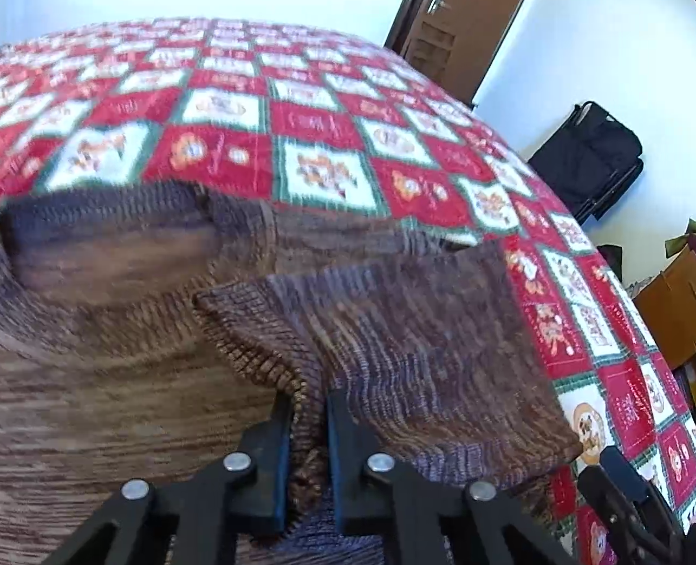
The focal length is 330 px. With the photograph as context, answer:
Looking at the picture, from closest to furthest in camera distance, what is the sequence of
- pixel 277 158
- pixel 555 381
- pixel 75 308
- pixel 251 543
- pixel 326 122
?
pixel 251 543 → pixel 75 308 → pixel 555 381 → pixel 277 158 → pixel 326 122

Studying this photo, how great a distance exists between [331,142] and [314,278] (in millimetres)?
190

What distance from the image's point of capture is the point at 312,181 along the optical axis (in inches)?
9.97

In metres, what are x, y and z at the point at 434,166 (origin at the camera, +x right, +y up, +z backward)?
(0.098, 0.130, -0.348)

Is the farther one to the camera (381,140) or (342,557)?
(381,140)

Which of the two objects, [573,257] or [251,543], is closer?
[251,543]

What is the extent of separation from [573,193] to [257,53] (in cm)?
171.7

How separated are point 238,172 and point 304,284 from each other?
0.119 meters

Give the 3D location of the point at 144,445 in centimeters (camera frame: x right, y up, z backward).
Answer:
(-7.6, -6.1, -9.7)

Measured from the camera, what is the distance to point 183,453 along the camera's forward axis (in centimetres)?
10.2

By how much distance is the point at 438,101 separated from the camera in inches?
22.23

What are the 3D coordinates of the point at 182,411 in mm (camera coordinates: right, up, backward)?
(-64, -50, -111)

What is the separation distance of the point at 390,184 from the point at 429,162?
9.3 cm

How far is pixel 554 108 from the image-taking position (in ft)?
5.454

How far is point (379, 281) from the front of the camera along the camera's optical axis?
18.5cm

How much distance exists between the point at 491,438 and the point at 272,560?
119 millimetres

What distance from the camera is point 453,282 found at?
204 millimetres

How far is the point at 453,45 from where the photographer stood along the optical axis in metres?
1.723

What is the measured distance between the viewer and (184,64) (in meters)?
0.360

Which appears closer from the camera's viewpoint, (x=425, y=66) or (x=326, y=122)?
(x=326, y=122)

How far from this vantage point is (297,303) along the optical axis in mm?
158

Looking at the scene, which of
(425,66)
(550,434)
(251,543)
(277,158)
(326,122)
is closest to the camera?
(251,543)

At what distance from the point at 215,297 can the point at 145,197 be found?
0.090 meters
